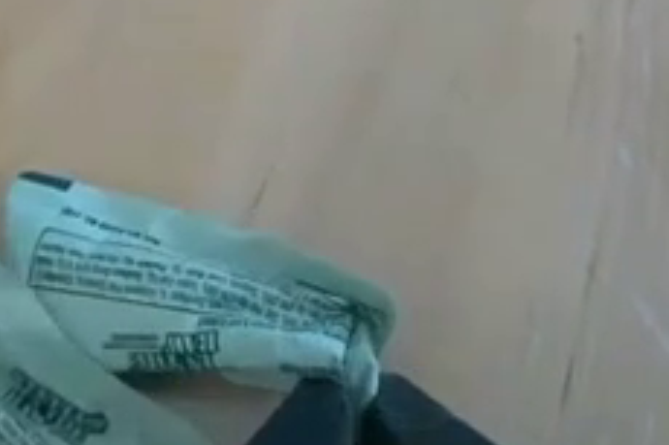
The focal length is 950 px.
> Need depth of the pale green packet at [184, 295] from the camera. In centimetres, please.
Approx. 11.4 centimetres
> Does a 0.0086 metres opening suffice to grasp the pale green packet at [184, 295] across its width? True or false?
False
